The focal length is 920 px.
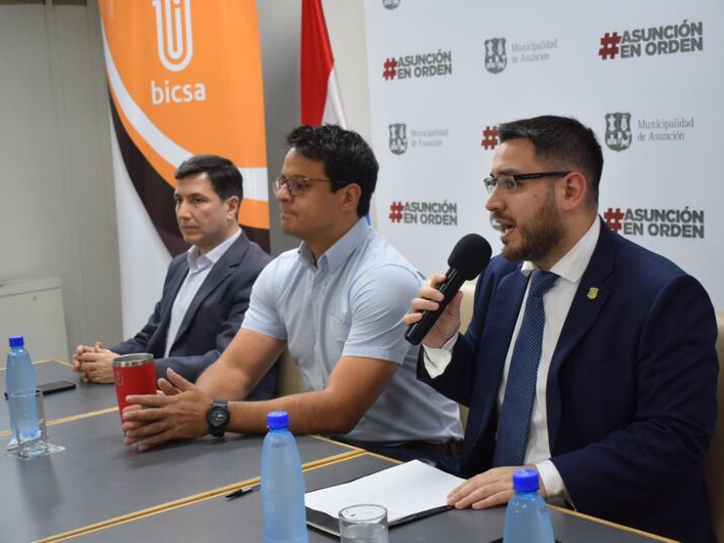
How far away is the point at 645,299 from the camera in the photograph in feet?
6.23

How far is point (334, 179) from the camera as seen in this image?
9.05 ft

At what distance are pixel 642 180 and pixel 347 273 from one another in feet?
3.47

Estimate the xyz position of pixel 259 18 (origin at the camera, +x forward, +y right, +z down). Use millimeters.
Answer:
(4820, -536, -1322)

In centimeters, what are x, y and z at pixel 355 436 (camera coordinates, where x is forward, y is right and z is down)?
(252, -2, 45)

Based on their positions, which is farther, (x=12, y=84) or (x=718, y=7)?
(x=12, y=84)

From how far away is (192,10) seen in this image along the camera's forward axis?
408 centimetres

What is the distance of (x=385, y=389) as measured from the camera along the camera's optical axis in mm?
2556

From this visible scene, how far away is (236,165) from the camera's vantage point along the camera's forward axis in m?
4.08

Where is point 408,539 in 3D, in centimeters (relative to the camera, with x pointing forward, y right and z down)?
(154, 8, 45)

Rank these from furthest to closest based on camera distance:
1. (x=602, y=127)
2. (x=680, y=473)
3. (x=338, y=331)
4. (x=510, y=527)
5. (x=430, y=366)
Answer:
(x=602, y=127) > (x=338, y=331) > (x=430, y=366) > (x=680, y=473) > (x=510, y=527)

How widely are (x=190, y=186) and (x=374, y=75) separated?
0.97 m

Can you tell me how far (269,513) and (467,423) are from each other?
81cm

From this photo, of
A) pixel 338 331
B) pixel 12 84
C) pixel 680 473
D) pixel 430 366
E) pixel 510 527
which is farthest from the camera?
pixel 12 84

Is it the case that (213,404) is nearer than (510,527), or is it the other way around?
(510,527)

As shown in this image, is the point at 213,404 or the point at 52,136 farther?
the point at 52,136

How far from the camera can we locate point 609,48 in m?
3.03

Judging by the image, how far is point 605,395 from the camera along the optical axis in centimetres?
191

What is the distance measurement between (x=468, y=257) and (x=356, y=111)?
2700 mm

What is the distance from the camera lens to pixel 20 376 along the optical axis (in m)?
2.43

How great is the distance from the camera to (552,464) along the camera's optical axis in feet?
5.92

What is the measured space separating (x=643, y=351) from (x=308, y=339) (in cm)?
110

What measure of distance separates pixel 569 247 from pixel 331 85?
2340mm
